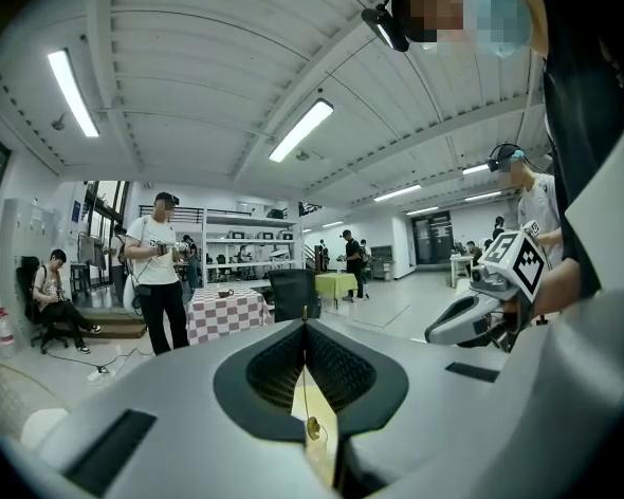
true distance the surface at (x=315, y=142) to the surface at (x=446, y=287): 4.9 m
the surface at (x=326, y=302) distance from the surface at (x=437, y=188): 5.1 m
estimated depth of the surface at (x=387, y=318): 2.5 m
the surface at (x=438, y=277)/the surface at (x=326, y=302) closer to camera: the surface at (x=326, y=302)
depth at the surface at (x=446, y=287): 3.7 m
